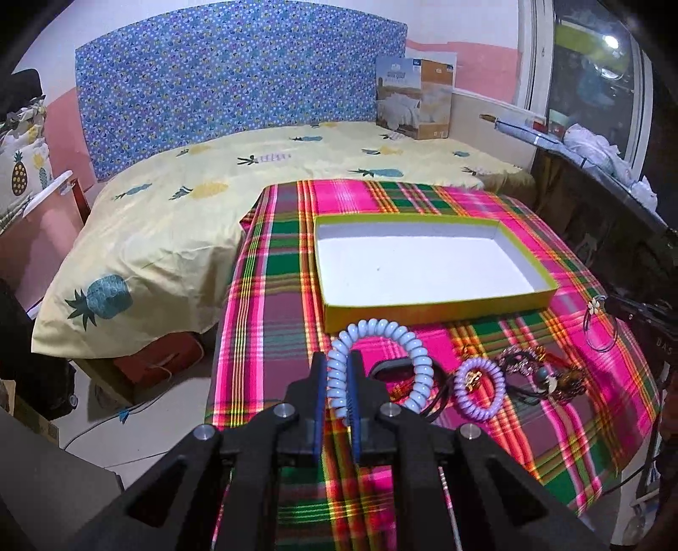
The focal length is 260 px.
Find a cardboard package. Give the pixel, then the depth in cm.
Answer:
(413, 99), 112.8 cm

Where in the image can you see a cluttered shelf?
[593,152]

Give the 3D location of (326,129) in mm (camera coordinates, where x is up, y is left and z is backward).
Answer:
(890, 51, -1240)

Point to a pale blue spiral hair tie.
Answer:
(384, 332)

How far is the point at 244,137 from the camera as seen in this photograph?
1.076m

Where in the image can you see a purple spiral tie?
(479, 388)

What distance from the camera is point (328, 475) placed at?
13.6 centimetres

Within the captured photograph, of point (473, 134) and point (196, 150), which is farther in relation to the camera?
point (473, 134)

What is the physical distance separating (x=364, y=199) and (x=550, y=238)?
1.264ft

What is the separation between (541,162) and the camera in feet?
2.921

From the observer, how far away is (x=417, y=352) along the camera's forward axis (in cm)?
13.7

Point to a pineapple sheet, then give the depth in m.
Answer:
[169,220], 0.492 m

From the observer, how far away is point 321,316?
23.4cm

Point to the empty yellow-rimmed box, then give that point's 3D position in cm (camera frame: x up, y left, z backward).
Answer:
(436,307), at (-1.4, -8.6, -21.1)

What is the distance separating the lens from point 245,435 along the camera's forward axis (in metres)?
0.062

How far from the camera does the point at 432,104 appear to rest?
1.137 m

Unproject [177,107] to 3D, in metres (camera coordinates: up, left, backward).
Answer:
(0.899, 0.776, -0.864)

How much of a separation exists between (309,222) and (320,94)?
4.390 ft

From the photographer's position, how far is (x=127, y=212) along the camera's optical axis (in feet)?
1.808

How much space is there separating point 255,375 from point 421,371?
12.4 cm

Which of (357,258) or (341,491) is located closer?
(341,491)

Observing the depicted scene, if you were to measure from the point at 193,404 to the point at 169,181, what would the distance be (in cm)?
73.3

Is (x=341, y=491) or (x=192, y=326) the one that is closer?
(x=341, y=491)
